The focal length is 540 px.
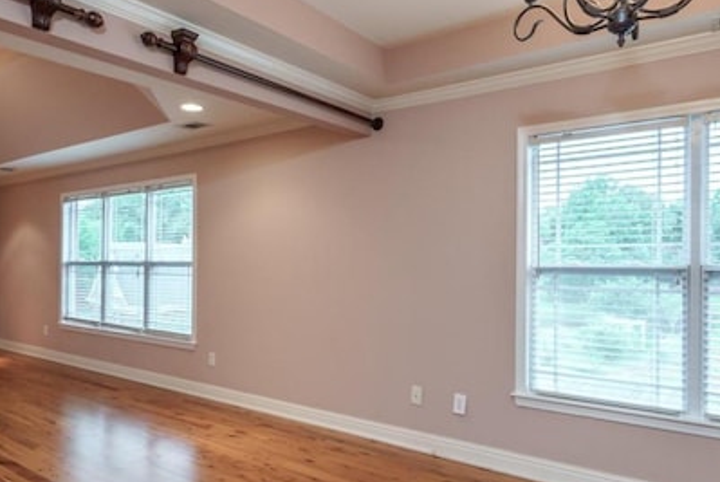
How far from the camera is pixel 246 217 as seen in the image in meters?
4.83

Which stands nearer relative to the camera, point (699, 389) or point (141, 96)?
point (699, 389)

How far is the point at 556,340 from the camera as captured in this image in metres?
3.35

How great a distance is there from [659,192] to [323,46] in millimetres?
1997

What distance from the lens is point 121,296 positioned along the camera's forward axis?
5949 mm

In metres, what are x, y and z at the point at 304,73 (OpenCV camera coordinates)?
(-0.35, -1.02, 3.24)

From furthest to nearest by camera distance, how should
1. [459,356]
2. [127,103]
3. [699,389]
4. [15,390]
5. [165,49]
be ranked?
[15,390] → [127,103] → [459,356] → [699,389] → [165,49]

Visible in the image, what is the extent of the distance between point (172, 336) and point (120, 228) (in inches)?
59.3

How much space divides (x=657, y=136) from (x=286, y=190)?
2716 millimetres

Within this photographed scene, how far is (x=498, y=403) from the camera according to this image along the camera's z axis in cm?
352

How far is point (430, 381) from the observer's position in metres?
3.78

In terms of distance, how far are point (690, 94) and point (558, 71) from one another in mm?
689

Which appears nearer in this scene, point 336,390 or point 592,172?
point 592,172

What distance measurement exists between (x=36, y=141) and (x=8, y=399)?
248 centimetres

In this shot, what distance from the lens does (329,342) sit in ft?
14.1

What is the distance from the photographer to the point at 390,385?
397 cm

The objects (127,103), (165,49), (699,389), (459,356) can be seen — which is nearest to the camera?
(165,49)

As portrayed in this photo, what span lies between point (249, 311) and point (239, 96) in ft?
7.61

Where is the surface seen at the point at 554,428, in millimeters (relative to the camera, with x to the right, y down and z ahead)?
(1137, 1100, 3336)

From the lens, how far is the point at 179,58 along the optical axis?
2.51 m

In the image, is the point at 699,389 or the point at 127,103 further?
the point at 127,103

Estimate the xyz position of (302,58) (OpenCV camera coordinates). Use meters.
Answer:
(-0.33, -1.03, 3.03)

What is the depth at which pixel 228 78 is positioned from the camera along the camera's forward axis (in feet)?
9.41
